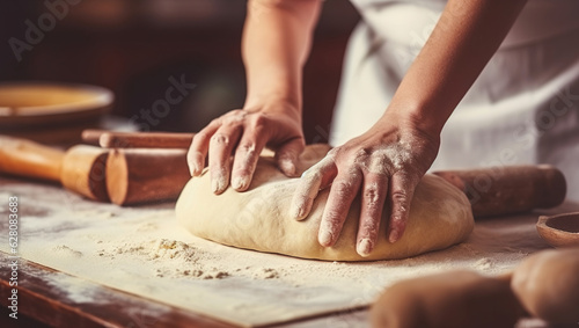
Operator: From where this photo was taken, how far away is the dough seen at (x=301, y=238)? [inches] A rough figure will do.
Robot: 39 inches
